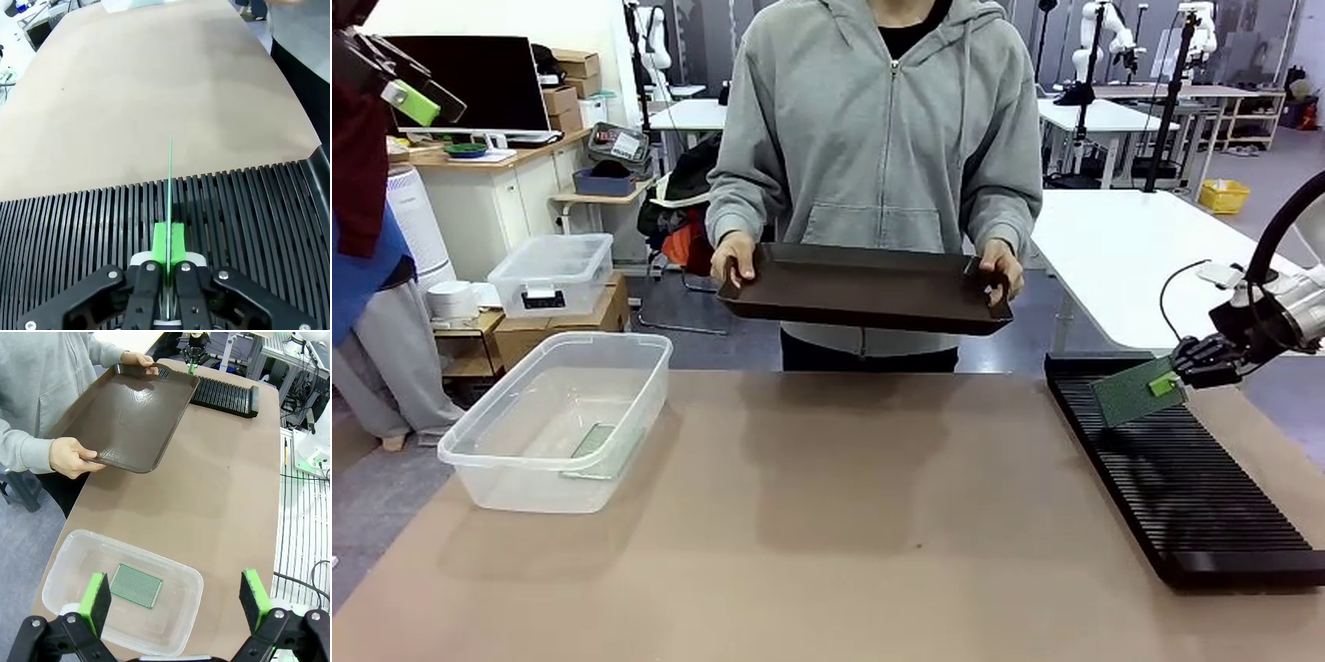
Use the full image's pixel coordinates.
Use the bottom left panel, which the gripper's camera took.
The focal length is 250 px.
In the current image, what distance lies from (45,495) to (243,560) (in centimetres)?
151.7

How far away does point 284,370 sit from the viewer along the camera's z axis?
210.4 centimetres

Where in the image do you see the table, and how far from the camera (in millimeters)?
[229, 497], 726 millimeters

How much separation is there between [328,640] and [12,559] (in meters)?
1.785

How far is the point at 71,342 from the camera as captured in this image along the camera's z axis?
56.0 cm

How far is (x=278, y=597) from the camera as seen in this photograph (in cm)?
70.3

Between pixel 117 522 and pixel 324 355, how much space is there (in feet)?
6.876

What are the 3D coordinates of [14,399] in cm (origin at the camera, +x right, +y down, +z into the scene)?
(-37.8, -24.2, 50.6)

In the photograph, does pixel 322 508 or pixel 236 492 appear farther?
pixel 322 508

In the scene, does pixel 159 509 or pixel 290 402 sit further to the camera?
pixel 290 402

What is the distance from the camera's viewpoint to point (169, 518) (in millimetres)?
681

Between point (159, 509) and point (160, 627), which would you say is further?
point (159, 509)

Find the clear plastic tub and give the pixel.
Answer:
(72,552)

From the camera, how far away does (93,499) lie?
2.287 feet

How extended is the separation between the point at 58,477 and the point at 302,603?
924 mm

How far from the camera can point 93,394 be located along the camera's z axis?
664mm

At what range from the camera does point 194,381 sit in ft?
2.146

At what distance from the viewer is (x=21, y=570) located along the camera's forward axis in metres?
1.399

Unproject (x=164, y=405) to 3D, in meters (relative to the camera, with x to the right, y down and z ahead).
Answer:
(-0.004, -0.246, 0.635)
